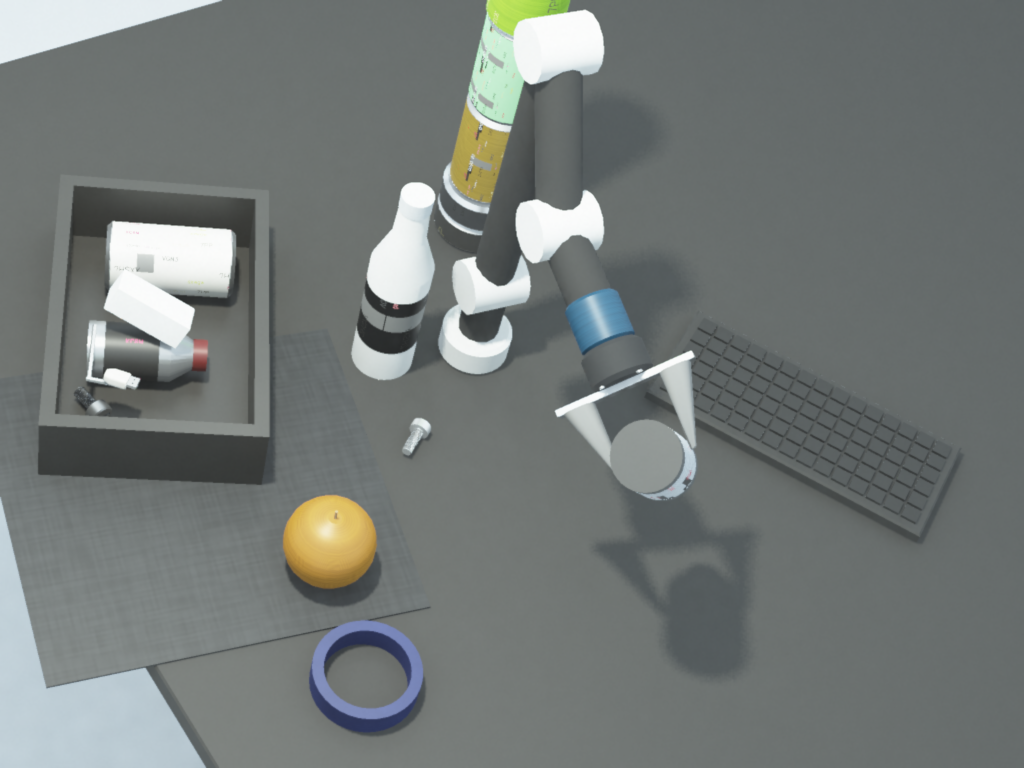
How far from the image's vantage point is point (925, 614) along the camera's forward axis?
1840 millimetres

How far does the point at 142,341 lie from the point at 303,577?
0.278 metres

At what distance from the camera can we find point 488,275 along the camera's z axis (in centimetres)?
181.9

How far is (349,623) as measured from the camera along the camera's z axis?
1.685m

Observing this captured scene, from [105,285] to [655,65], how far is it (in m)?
0.733

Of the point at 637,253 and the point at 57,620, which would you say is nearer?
the point at 57,620

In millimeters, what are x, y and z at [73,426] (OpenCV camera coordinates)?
(-382, 37, 1691)

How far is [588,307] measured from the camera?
63.88 inches

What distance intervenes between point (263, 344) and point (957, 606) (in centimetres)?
70.4

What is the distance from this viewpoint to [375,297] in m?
1.804

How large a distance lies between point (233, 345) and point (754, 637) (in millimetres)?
568

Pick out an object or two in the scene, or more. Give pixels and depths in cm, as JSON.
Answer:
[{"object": "bottle", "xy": [143, 353], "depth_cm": 178.6}]

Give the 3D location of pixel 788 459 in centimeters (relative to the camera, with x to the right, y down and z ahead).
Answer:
(27.2, 7.4, 190.6)

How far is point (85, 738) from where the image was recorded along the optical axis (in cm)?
238.3

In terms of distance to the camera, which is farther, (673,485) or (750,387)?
(750,387)

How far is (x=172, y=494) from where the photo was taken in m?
1.757

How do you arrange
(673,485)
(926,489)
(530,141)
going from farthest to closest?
(926,489), (530,141), (673,485)

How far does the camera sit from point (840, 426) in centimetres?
194.2
